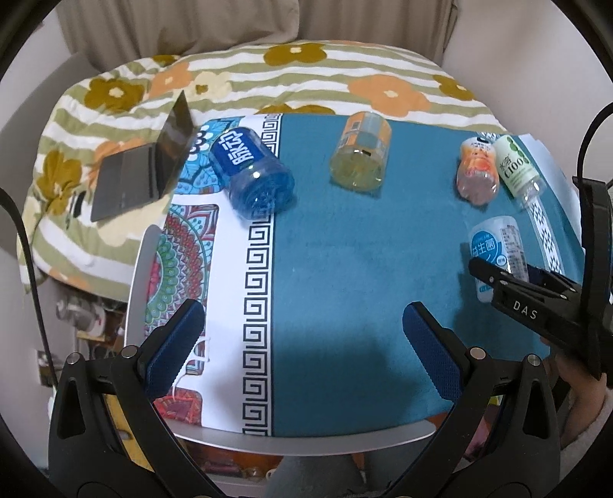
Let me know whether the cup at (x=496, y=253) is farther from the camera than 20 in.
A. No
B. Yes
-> A
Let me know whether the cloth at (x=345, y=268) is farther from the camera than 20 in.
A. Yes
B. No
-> B
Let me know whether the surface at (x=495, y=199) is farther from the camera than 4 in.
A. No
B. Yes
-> B
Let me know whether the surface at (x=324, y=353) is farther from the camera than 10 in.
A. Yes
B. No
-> B
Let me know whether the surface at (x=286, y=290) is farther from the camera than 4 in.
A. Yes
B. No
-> A
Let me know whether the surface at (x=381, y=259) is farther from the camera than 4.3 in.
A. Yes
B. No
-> A
